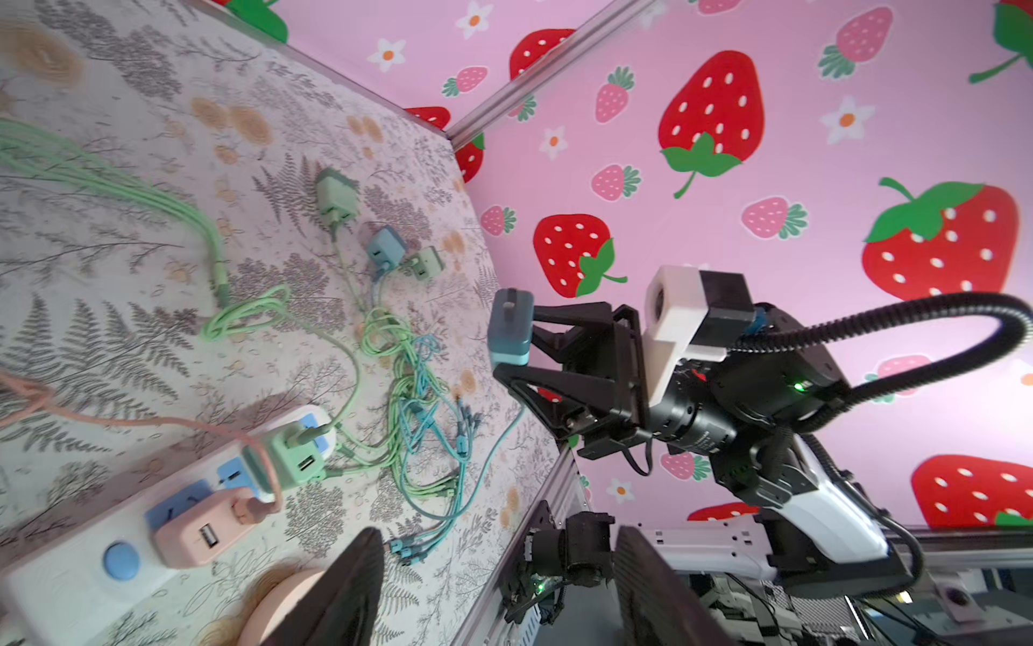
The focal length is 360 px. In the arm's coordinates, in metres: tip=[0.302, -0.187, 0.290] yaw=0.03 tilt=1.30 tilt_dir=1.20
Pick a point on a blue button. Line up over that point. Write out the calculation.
Blue button: pixel (120, 555)
Going straight down, the gripper lands at: (146, 589)
Error right in the picture ≈ -0.021 m
Error up in the picture ≈ 0.015 m
Picture right, in the arm's axes = (cos(yaw), sin(yaw)) = (cos(0.03), sin(0.03)) = (1.000, 0.030)
Picture up, in the arm's axes = (-sin(yaw), cos(yaw)) = (-0.030, 1.000)
Move = error right · picture right + error up · picture up = -0.021 · (1.000, 0.030) + 0.015 · (-0.030, 1.000) = (-0.021, 0.014) m
Goal = tip + move = (0.302, -0.187) + (-0.021, 0.014) = (0.281, -0.173) m
Distance to move = √((-0.021)² + 0.014²) = 0.025 m
Lined up already (within 0.02 m)? 0.025 ≥ 0.02, so no
